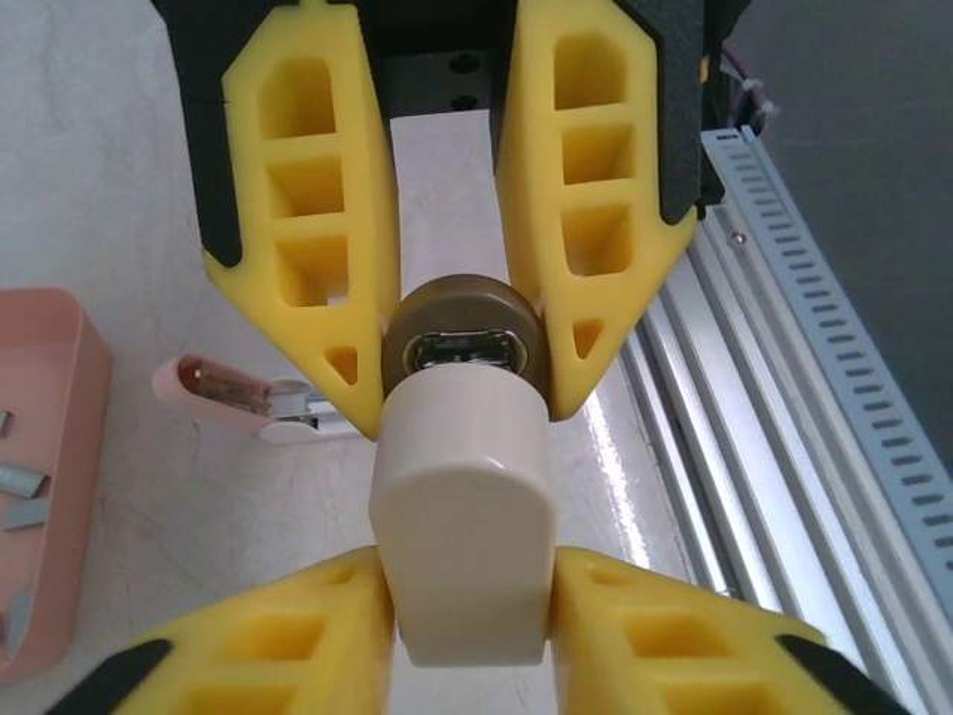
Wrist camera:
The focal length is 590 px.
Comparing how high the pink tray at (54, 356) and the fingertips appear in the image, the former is higher.
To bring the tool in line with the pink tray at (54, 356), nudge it left.
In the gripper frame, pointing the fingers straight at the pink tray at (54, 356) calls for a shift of 22.8 cm to the left and 6.6 cm down.
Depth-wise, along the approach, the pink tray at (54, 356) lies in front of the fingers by 21.9 cm.
